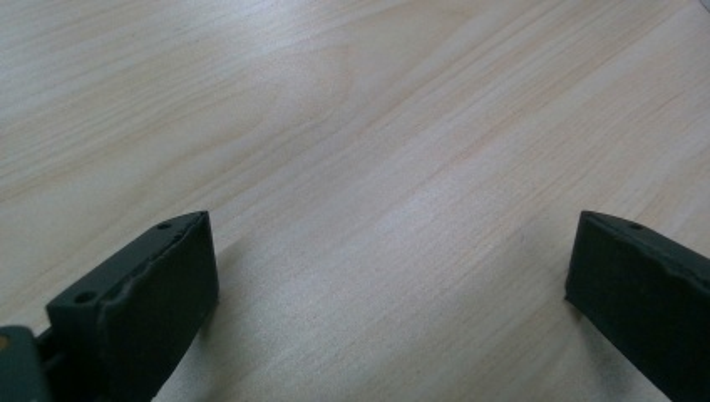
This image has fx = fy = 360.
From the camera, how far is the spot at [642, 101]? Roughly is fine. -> 13 cm
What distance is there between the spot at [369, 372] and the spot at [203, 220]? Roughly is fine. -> 6 cm
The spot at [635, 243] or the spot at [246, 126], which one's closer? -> The spot at [635, 243]
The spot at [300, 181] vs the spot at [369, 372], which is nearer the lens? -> The spot at [369, 372]
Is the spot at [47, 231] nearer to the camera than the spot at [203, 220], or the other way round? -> The spot at [203, 220]
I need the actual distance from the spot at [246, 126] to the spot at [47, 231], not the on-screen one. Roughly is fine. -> 7 cm
